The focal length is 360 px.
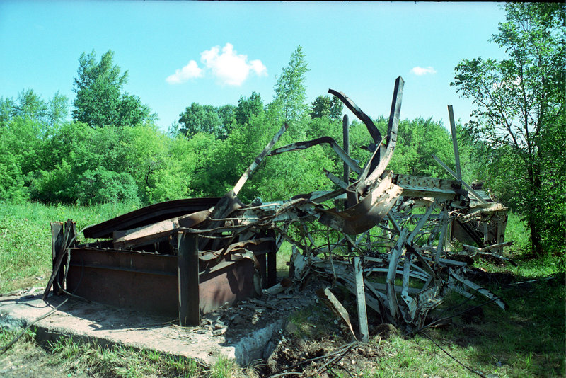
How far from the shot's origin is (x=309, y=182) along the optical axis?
1983 cm

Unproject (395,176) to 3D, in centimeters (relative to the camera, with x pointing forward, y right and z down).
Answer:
(602, 189, -21)

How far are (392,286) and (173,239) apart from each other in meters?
3.85

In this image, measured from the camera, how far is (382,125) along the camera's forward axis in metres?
50.9

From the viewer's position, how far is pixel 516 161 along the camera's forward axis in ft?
38.5

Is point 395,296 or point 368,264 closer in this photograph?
point 395,296

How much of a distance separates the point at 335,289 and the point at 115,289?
454 centimetres

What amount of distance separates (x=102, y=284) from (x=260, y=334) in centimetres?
320

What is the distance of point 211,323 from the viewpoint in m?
5.77

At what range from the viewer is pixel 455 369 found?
198 inches

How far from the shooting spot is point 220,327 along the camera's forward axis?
559 centimetres

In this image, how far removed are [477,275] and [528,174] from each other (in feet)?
13.6

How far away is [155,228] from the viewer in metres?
5.76

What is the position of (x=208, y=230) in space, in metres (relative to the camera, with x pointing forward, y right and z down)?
(5.61, -1.17, 0.65)

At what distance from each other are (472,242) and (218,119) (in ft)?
184

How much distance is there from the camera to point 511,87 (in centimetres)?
1209

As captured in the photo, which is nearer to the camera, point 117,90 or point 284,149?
point 284,149

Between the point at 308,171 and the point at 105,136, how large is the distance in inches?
605

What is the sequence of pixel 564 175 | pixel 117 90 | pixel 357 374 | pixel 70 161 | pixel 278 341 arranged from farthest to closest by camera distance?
pixel 117 90 > pixel 70 161 > pixel 564 175 > pixel 278 341 > pixel 357 374

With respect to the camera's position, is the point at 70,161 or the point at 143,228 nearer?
the point at 143,228

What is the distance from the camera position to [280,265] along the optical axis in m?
12.6

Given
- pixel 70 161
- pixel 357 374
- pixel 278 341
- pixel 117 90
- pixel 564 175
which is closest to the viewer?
pixel 357 374

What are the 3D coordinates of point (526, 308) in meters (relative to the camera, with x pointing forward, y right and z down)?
(7.62, 5.18, 2.55)
